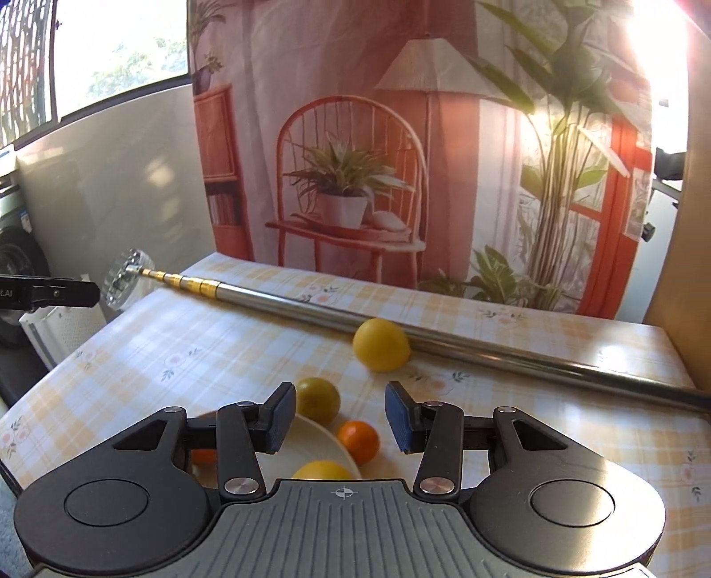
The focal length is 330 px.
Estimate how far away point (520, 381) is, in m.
0.325
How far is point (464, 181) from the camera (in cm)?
62.9
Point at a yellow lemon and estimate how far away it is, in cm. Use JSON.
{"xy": [381, 345], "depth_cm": 33.5}
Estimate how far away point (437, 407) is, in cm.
9.7
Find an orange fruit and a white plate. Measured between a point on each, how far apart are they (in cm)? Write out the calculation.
Orange fruit: pixel (359, 441), depth: about 25.2 cm
White plate: pixel (311, 445), depth: about 26.4 cm
Gap across the image: about 4.0 cm
Depth gap = 26.4 - 25.2 = 1.2 cm
Total distance = sqrt(gap across the image^2 + depth gap^2) = sqrt(4.0^2 + 1.2^2) = 4.2 cm
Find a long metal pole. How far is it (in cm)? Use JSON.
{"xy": [467, 340], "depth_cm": 35.0}
